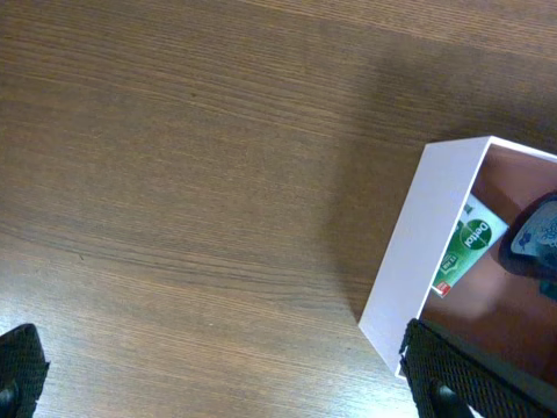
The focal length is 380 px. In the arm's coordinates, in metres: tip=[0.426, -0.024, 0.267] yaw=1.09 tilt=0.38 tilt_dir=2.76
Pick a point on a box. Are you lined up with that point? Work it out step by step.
Box: at (494, 309)
Going straight down, the gripper lands at: (238, 222)
Offset right in the image ≈ 0.255 m
Offset up in the image ≈ -0.082 m
Image right, in the arm's axes = (cos(yaw), sin(yaw)) = (cos(1.09), sin(1.09)) = (0.462, 0.887)
Image up, in the arm's axes = (-sin(yaw), cos(yaw)) = (-0.887, 0.462)
Move = offset right × image right + offset up × image up = 0.255 × (0.462, 0.887) + (-0.082) × (-0.887, 0.462) = (0.191, 0.188) m
Goal = tip + move = (0.426, -0.024) + (0.191, 0.188) = (0.617, 0.164) m
Length of the move = √(0.191² + 0.188²) = 0.268 m
Lined up (within 0.02 m)? 0.268 ≥ 0.02, so no
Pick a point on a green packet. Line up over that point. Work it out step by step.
Green packet: at (480, 226)
Going straight down, the gripper lands at: (238, 222)
Offset right in the image ≈ 0.216 m
Offset up in the image ≈ 0.003 m
Image right, in the arm's axes = (cos(yaw), sin(yaw)) = (cos(1.09), sin(1.09)) = (0.462, 0.887)
Image up, in the arm's axes = (-sin(yaw), cos(yaw)) = (-0.887, 0.462)
Move = offset right × image right + offset up × image up = 0.216 × (0.462, 0.887) + 0.003 × (-0.887, 0.462) = (0.097, 0.193) m
Goal = tip + move = (0.426, -0.024) + (0.097, 0.193) = (0.523, 0.169) m
Length of the move = √(0.097² + 0.193²) = 0.216 m
Already lined up (within 0.02 m)? 0.216 ≥ 0.02, so no
